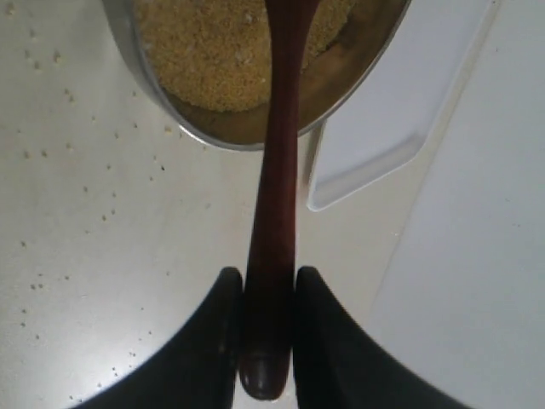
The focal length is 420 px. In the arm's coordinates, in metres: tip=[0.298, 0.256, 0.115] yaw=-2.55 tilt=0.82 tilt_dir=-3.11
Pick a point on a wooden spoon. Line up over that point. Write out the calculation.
Wooden spoon: at (278, 169)
Spot straight below the gripper: (78, 110)
Offset right in the picture ≈ 0.014 m
Offset up in the picture ≈ 0.032 m (as if seen from straight overhead; perspective puts the point's pixel below the landing spot)
Picture right, in the arm's axes = (cos(yaw), sin(yaw)) = (cos(-2.55), sin(-2.55)) = (-0.830, -0.558)
Picture up, in the arm's axes = (-sin(yaw), cos(yaw)) = (0.558, -0.830)
Move = offset right × picture right + offset up × picture up = 0.014 × (-0.830, -0.558) + 0.032 × (0.558, -0.830) = (0.006, -0.034) m
Goal = tip + move = (0.298, 0.256) + (0.006, -0.034) = (0.304, 0.222) m
Distance to move = √(0.006² + (-0.034)²) = 0.035 m
Already lined up (within 0.02 m)? 0.035 ≥ 0.02, so no
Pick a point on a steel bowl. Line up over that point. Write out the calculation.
Steel bowl: at (175, 111)
Spot straight below the gripper: (78, 110)
Offset right in the picture ≈ 0.011 m
Offset up in the picture ≈ 0.029 m
Picture right, in the arm's axes = (cos(yaw), sin(yaw)) = (cos(-2.55), sin(-2.55)) = (-0.830, -0.558)
Picture up, in the arm's axes = (-sin(yaw), cos(yaw)) = (0.558, -0.830)
Move = offset right × picture right + offset up × picture up = 0.011 × (-0.830, -0.558) + 0.029 × (0.558, -0.830) = (0.007, -0.030) m
Goal = tip + move = (0.298, 0.256) + (0.007, -0.030) = (0.305, 0.226) m
Distance to move = √(0.007² + (-0.030)²) = 0.031 m
Already lined up (within 0.02 m)? 0.031 ≥ 0.02, so no
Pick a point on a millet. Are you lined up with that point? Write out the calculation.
Millet: at (204, 50)
Spot straight below the gripper: (78, 110)
Offset right in the picture ≈ 0.039 m
Offset up in the picture ≈ 0.033 m
Picture right, in the arm's axes = (cos(yaw), sin(yaw)) = (cos(-2.55), sin(-2.55)) = (-0.830, -0.558)
Picture up, in the arm's axes = (-sin(yaw), cos(yaw)) = (0.558, -0.830)
Move = offset right × picture right + offset up × picture up = 0.039 × (-0.830, -0.558) + 0.033 × (0.558, -0.830) = (-0.014, -0.049) m
Goal = tip + move = (0.298, 0.256) + (-0.014, -0.049) = (0.284, 0.207) m
Distance to move = √((-0.014)² + (-0.049)²) = 0.051 m
Lined up (within 0.02 m)? 0.051 ≥ 0.02, so no
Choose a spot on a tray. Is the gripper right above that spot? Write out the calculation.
Tray: at (382, 128)
Spot straight below the gripper: (78, 110)
Offset right in the picture ≈ 0.257 m
Offset up in the picture ≈ -0.125 m
Picture right, in the arm's axes = (cos(yaw), sin(yaw)) = (cos(-2.55), sin(-2.55)) = (-0.830, -0.558)
Picture up, in the arm's axes = (-sin(yaw), cos(yaw)) = (0.558, -0.830)
Move = offset right × picture right + offset up × picture up = 0.257 × (-0.830, -0.558) + (-0.125) × (0.558, -0.830) = (-0.283, -0.040) m
Goal = tip + move = (0.298, 0.256) + (-0.283, -0.040) = (0.015, 0.216) m
Distance to move = √((-0.283)² + (-0.040)²) = 0.286 m
Lined up (within 0.02 m)? 0.286 ≥ 0.02, so no
